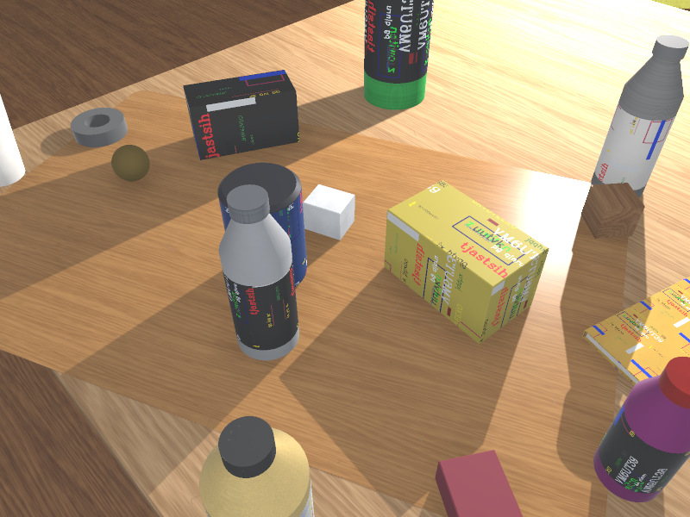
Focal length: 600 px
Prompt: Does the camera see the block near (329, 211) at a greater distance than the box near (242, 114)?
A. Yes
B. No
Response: B. No

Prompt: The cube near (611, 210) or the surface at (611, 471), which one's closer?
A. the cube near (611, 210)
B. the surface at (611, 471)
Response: B. the surface at (611, 471)

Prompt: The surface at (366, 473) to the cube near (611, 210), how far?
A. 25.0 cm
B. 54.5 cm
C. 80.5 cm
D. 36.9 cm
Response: D. 36.9 cm

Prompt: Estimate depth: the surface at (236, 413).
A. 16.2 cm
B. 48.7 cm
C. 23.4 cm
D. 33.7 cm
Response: B. 48.7 cm

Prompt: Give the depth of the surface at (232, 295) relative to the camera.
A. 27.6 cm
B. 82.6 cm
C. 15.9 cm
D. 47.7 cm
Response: D. 47.7 cm

